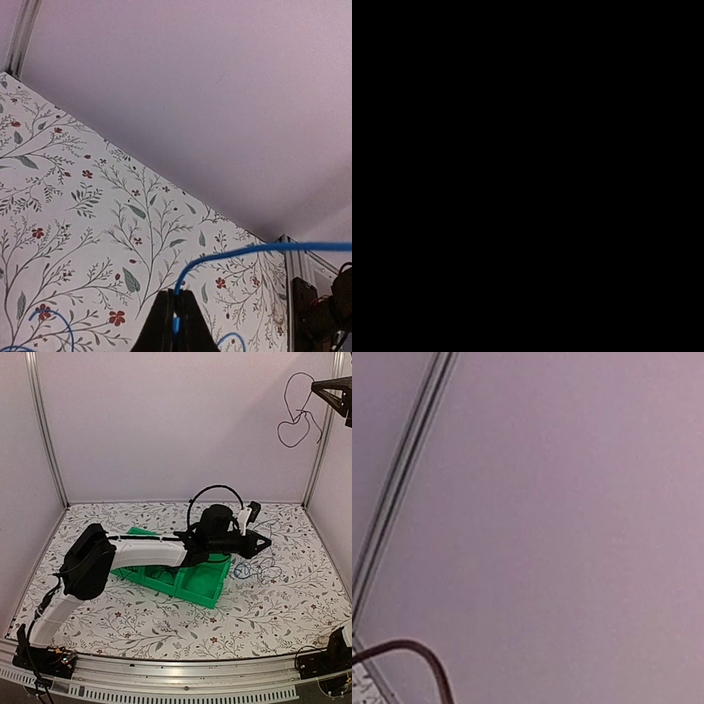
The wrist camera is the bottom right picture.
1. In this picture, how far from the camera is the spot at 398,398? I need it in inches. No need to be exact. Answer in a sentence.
The spot at 398,398 lies at roughly 39 inches from the camera.
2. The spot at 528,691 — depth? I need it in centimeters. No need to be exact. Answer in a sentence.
From the lens, the spot at 528,691 is about 81 centimeters away.
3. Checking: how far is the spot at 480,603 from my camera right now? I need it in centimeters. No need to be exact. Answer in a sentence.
The spot at 480,603 has a depth from the camera of 89 centimeters.
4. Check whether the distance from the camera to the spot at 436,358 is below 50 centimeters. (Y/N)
N
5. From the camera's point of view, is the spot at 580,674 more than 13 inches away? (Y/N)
Y
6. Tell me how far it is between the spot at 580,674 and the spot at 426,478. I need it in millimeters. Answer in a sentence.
The distance from the spot at 580,674 to the spot at 426,478 is 461 millimeters.
